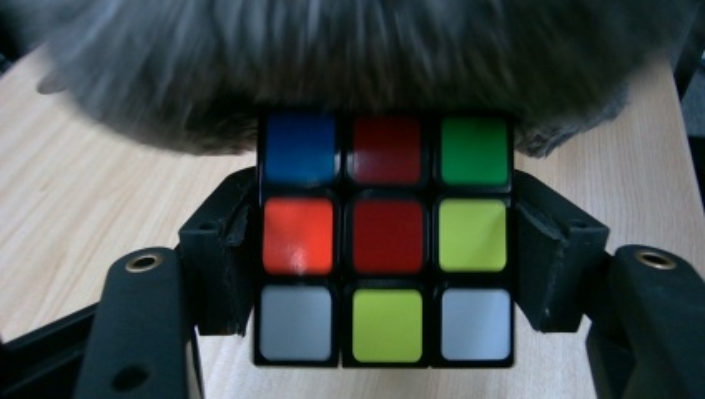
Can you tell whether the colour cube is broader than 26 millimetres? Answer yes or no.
yes
